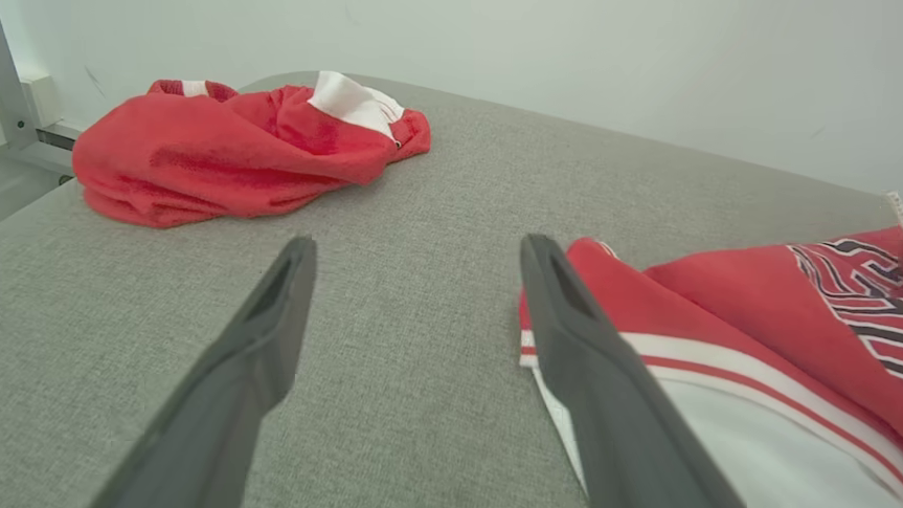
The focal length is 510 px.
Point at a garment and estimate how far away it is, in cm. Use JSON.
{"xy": [200, 153], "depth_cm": 27.2}
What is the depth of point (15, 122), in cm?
79.2
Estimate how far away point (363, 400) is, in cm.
21.2
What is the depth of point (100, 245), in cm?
27.6
